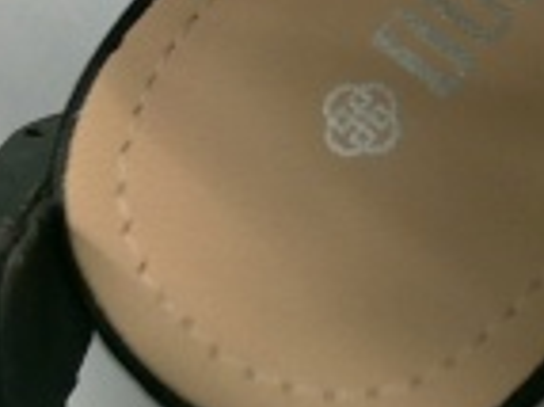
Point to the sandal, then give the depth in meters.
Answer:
(405,146), 0.077 meters

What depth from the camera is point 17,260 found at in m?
0.07

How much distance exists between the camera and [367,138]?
0.08 metres

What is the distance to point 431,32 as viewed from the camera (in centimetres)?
7.9

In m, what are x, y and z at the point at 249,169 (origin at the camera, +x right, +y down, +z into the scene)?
(-0.002, -0.003, 0.077)

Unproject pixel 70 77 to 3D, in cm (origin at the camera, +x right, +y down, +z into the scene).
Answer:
(-3.3, -2.1, 13.5)

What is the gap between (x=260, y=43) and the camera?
80 millimetres

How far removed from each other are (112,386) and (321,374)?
0.07 metres

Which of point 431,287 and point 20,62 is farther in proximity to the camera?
point 20,62

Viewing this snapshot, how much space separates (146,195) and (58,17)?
0.232 ft

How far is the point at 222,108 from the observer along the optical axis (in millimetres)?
79

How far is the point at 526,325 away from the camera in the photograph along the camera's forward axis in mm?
73

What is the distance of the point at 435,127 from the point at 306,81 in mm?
13

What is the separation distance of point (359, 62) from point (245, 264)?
0.02 metres

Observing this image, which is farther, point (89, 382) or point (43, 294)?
point (89, 382)

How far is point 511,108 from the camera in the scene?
3.05 inches

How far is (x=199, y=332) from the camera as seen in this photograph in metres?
0.07
